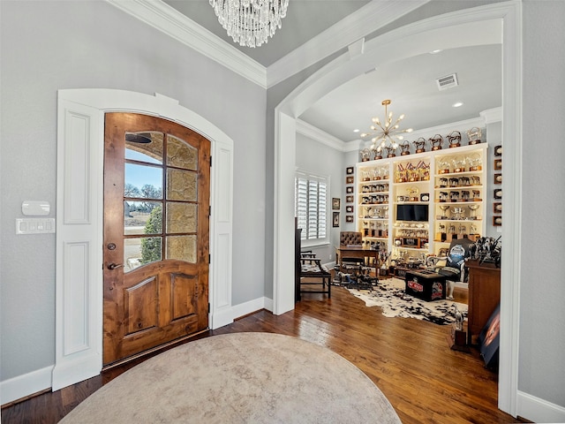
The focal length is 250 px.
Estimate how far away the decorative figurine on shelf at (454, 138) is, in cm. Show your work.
Endpoints: (454, 130), (453, 147)
Actual size ≈ 36.7 cm
Size in pixels = √((454 - 453)² + (147 - 130)²) = 17 px
Depth = focal length · actual size / size in pixels = 250 · 36.7 / 17 = 539.7 cm
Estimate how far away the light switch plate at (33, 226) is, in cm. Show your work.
Endpoints: (15, 226), (55, 225)
Actual size ≈ 29.3 cm
Size in pixels = √((55 - 15)² + (226 - 225)²) = 40 px
Depth = focal length · actual size / size in pixels = 250 · 29.3 / 40 = 183.1 cm
